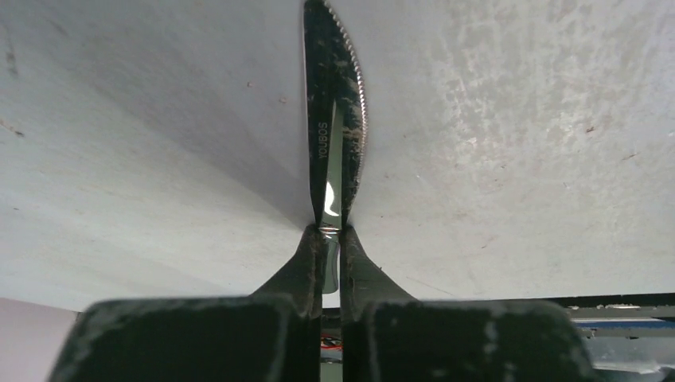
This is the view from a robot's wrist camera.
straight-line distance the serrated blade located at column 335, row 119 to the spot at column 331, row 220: 5.3 centimeters.
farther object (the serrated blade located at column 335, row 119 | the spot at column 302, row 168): The spot at column 302, row 168.
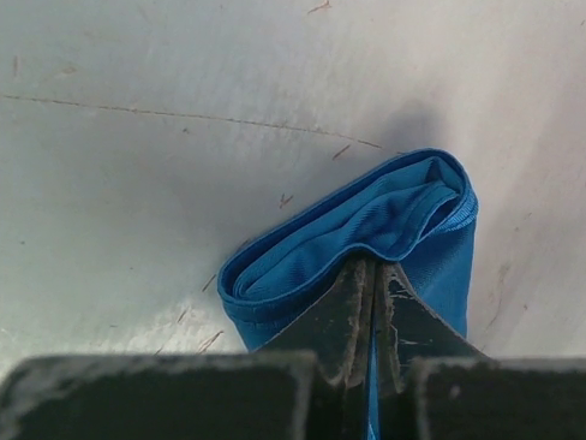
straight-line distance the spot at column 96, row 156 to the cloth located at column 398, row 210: 7.5 centimeters.
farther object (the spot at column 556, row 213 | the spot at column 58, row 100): The spot at column 556, row 213.
